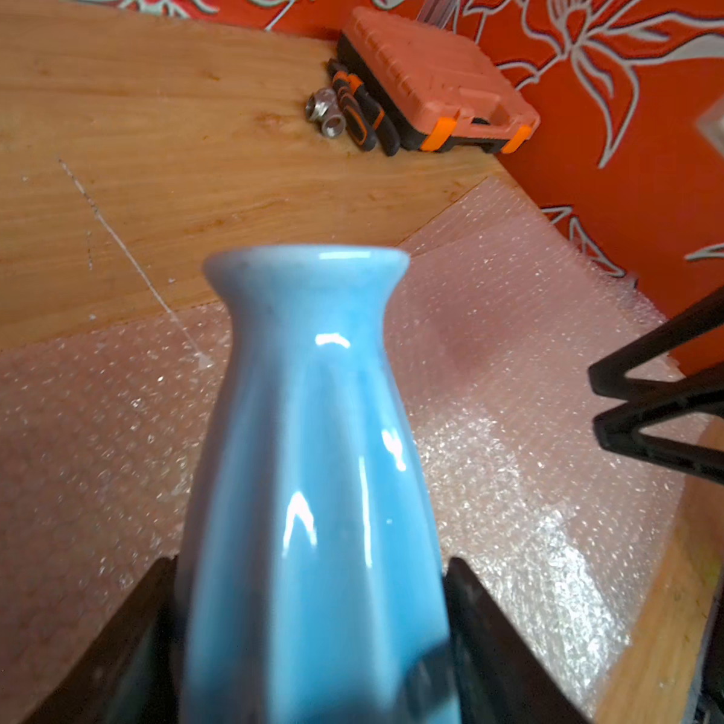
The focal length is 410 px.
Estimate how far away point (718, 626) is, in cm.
31.7
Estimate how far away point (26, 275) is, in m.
0.232
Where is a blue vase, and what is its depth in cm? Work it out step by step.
Location: (313, 438)
Edges: (193, 484), (425, 484)
Size in pixels = 425 − 193 = 232 px
Real size ≈ 4.5 cm
Distance = focal length × real size ÷ size in pixels = 410 × 4.5 ÷ 232 = 8.0 cm
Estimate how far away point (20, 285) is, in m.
0.227
